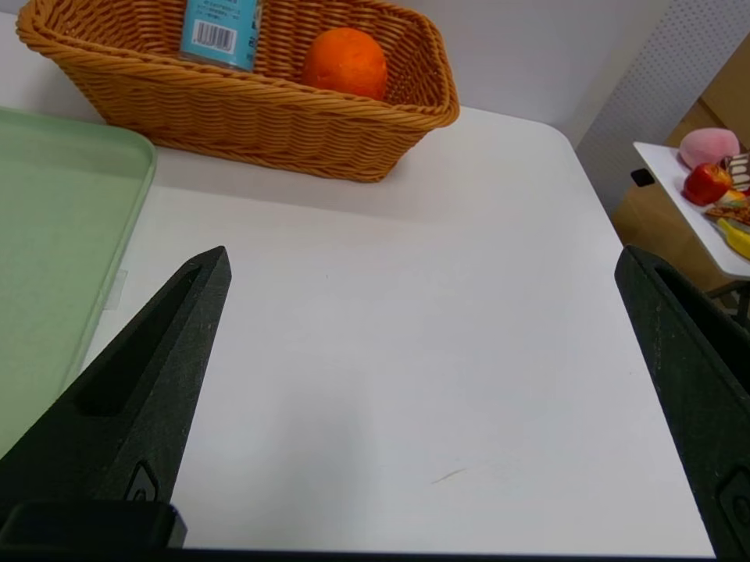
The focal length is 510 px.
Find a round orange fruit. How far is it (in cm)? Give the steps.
Pixel: (344, 61)
Edges: (308, 52), (386, 68)
Apparent size = √((386 − 308)² + (68 − 52)²) = 80 px
Physical size ≈ 6.4 cm
Depth = focal length × physical size / apparent size = 510 × 6.4 / 80 = 40.8 cm
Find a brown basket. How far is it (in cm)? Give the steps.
Pixel: (208, 110)
Edges: (81, 90), (455, 90)
Apparent size = 455 − 81 = 374 px
Physical size ≈ 26.8 cm
Depth = focal length × physical size / apparent size = 510 × 26.8 / 374 = 36.5 cm
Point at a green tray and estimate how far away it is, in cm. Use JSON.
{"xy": [10, 188], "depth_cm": 33.3}
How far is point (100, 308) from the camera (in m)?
0.290
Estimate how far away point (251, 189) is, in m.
0.396
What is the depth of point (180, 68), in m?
0.321
